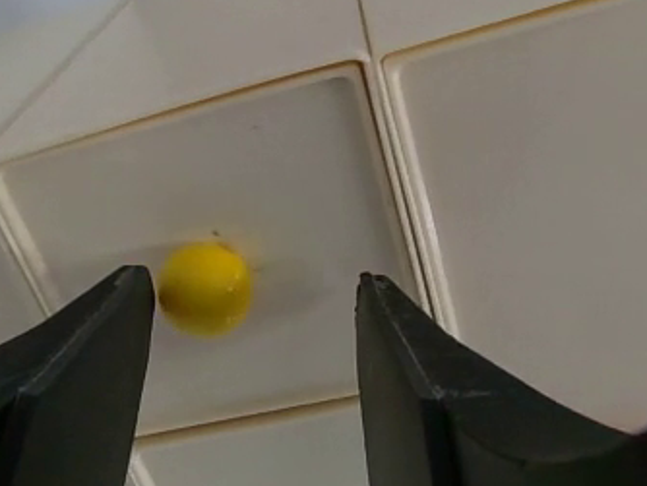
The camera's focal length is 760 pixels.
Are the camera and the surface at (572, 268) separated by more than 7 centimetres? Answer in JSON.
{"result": true}
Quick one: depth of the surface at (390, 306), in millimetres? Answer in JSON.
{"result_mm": 120}
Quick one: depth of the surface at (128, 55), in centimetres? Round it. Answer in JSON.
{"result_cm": 19}
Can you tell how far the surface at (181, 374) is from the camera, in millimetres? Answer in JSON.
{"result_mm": 171}
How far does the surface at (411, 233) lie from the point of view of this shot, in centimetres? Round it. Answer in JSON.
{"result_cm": 15}
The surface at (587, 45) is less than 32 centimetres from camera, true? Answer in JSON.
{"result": true}
